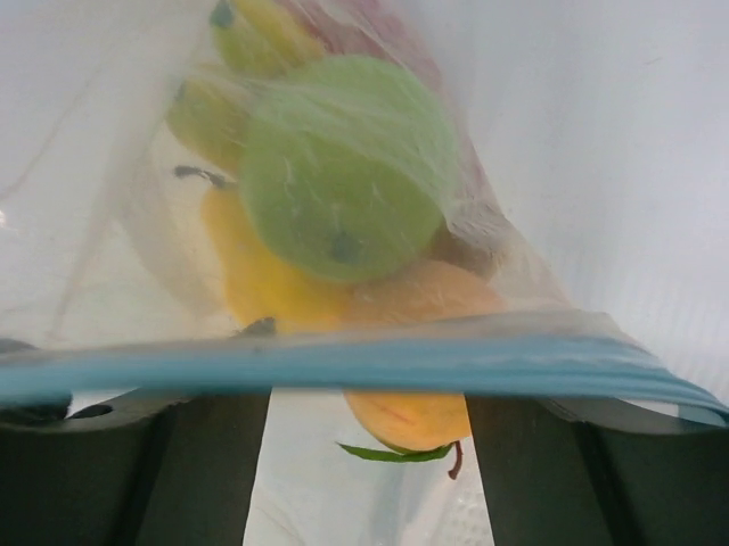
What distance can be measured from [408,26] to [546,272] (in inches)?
7.09

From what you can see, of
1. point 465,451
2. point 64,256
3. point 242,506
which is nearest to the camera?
point 242,506

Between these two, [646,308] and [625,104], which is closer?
[625,104]

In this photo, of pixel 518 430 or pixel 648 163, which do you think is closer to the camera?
pixel 518 430

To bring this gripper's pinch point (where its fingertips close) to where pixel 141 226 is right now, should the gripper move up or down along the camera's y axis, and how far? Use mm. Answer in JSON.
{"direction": "up", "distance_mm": 48}

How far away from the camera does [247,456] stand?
117mm

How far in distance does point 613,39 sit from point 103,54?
0.31 meters

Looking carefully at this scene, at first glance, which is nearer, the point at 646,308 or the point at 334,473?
the point at 646,308

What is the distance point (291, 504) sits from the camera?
38.5 cm

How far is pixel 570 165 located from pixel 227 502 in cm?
27.2

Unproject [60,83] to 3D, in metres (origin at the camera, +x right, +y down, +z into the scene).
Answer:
(-0.196, -0.123, 0.280)

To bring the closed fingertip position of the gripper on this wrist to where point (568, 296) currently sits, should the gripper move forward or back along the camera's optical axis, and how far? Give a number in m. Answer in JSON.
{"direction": "forward", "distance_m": 0.160}

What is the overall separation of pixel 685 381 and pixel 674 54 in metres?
0.23

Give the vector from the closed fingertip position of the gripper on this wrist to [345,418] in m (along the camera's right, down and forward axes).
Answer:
(-0.018, 0.096, 0.204)

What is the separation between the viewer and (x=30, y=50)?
0.901 ft

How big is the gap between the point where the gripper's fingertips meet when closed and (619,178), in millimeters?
225

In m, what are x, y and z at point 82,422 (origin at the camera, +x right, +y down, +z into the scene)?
(-0.042, 0.021, 0.064)

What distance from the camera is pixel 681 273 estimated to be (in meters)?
0.30

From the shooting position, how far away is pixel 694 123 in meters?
0.27

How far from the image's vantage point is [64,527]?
5.3cm

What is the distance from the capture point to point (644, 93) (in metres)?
0.27

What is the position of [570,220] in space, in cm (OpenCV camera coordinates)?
(13.3, -3.7, 29.4)

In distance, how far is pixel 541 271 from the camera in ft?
1.00

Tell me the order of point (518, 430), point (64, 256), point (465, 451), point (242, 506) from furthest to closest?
1. point (465, 451)
2. point (64, 256)
3. point (242, 506)
4. point (518, 430)

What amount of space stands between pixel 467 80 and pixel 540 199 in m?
0.09

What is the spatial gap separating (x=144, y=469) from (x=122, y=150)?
274 millimetres

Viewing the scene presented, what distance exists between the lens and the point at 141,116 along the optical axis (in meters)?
0.28
